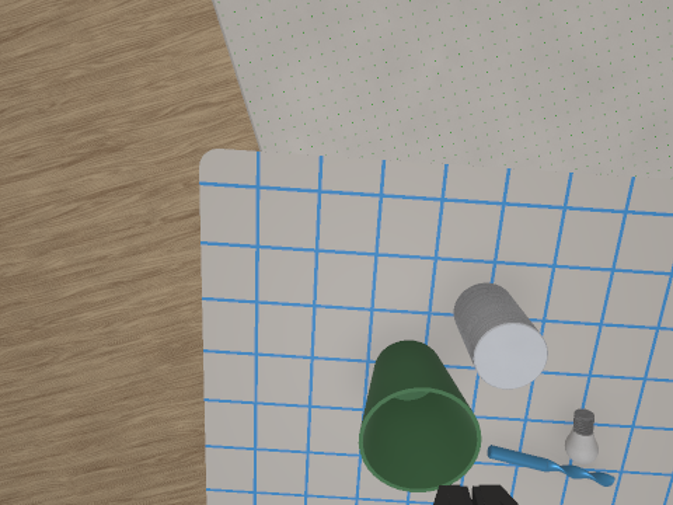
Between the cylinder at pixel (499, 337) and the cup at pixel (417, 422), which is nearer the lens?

cylinder

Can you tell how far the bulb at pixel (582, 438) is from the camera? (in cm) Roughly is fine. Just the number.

43

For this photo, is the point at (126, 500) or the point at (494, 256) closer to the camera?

point at (494, 256)

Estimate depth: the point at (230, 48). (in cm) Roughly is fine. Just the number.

38

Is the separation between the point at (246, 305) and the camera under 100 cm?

Yep.

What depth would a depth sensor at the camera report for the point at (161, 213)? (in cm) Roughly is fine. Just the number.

122

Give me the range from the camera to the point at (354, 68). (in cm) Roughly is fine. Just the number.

38

